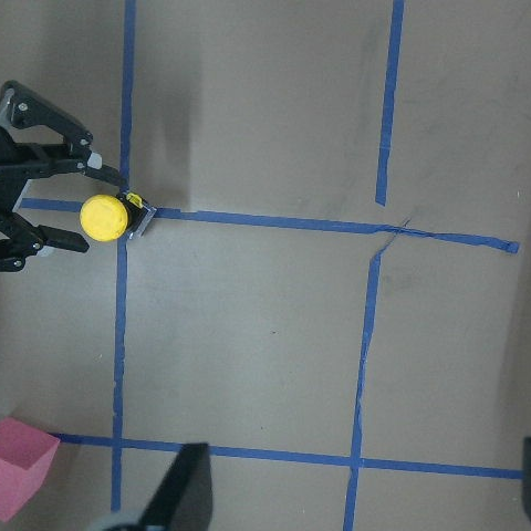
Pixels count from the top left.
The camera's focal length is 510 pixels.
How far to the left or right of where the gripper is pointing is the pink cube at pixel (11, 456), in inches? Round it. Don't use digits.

Twelve inches left

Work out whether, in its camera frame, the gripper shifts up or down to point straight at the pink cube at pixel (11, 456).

Down

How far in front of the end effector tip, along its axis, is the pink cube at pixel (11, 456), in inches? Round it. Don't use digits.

Twelve inches

